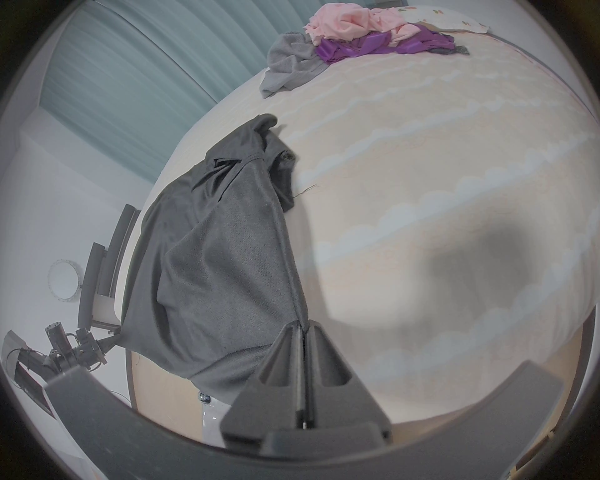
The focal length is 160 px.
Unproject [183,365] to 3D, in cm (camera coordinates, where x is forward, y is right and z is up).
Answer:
(12.4, -12.5, -13.5)

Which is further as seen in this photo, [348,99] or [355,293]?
[348,99]

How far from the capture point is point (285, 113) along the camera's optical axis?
21.3 centimetres

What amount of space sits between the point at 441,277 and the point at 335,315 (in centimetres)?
6.2

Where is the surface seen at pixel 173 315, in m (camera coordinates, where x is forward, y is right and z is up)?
(0.162, -0.161, -0.095)

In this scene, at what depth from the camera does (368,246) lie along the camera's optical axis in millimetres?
92

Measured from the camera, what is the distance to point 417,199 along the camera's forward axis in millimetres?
86

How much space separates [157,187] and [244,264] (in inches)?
35.17

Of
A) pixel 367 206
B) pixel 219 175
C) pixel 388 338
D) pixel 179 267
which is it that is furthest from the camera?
pixel 219 175

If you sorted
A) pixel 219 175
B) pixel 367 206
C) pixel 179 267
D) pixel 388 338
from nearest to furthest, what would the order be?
pixel 388 338
pixel 367 206
pixel 179 267
pixel 219 175

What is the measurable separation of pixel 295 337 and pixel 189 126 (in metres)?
2.028

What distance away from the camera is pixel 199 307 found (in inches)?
5.31

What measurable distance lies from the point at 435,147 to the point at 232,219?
6.90 inches

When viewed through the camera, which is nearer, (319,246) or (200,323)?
(319,246)

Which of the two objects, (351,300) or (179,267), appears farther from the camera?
(179,267)

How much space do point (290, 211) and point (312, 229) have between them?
1.12 inches

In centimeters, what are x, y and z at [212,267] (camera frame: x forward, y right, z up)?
(13.6, -8.0, -2.5)

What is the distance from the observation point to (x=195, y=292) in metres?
0.142

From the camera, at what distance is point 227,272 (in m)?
0.127

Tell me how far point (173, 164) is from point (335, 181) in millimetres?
841

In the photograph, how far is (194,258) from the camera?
0.150 m

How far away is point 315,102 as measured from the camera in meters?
0.188

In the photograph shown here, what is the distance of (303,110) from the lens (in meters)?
0.192
